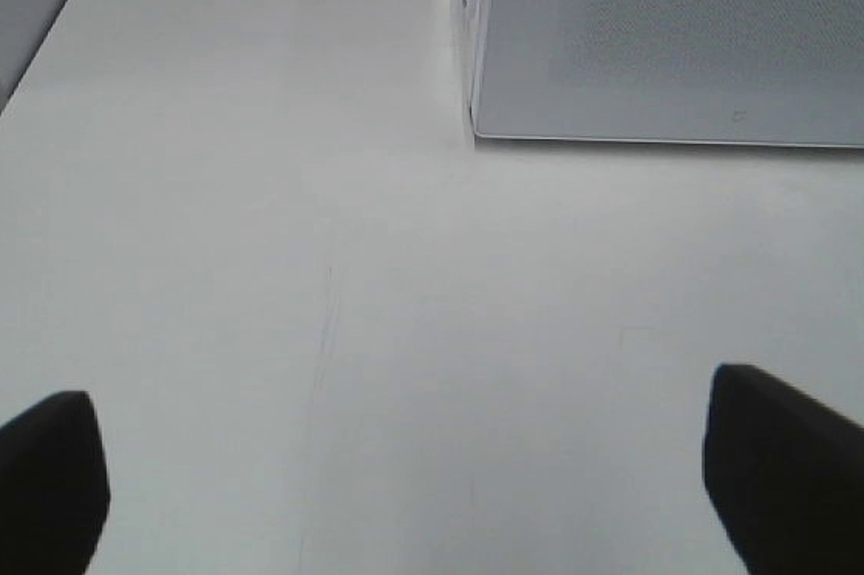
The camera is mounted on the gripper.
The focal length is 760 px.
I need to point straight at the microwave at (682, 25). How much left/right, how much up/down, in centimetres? Right 17.3 centimeters and up 3.2 centimeters
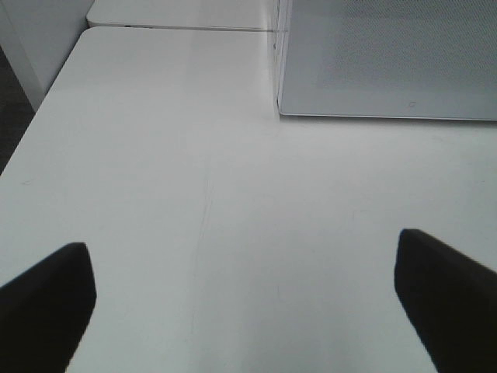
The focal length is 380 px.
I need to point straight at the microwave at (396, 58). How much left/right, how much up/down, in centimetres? Right 18.8 centimeters and up 3.2 centimeters
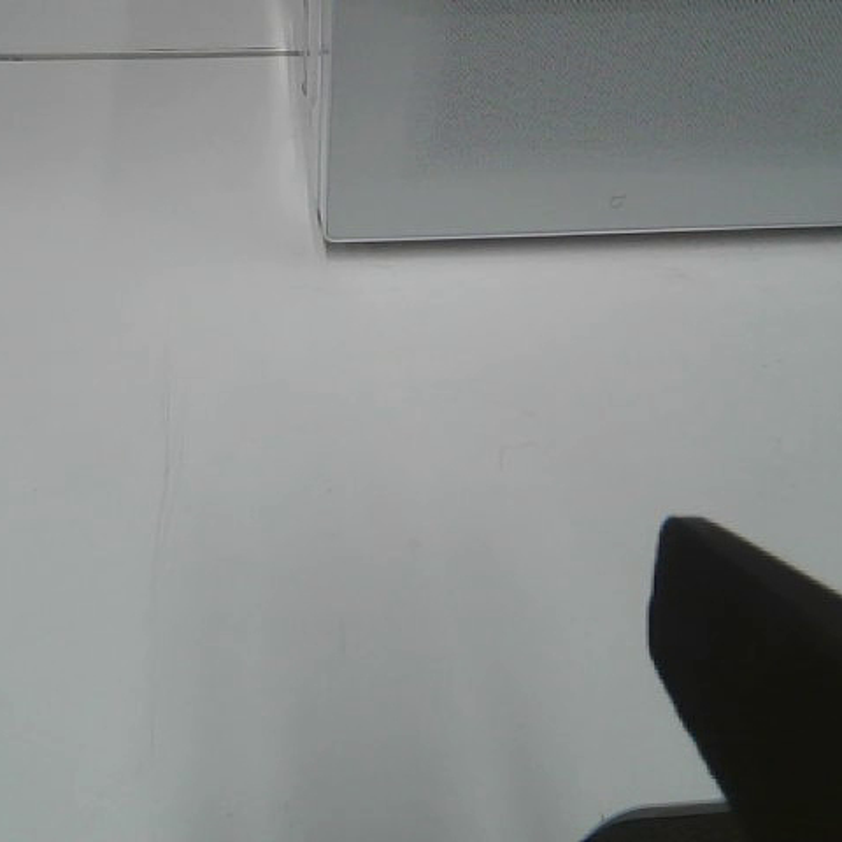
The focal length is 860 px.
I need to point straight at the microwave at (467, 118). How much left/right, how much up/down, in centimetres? Right 8.9 centimeters and up 3.9 centimeters
